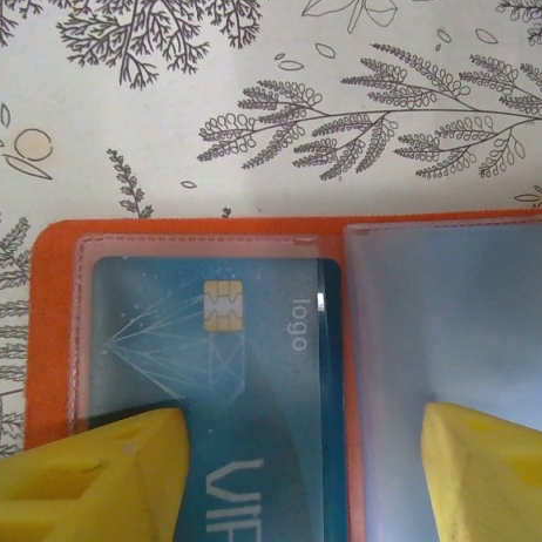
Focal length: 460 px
The end effector reaches the orange card holder @ x=46, y=332 with its fingertips after moving 5cm left, 2cm up and 1cm forward.
To line the gripper up with the teal credit card @ x=222, y=354, it needs to move 2cm left.
The teal credit card @ x=222, y=354 lies ahead of the gripper tips, along the gripper axis, by 1cm.
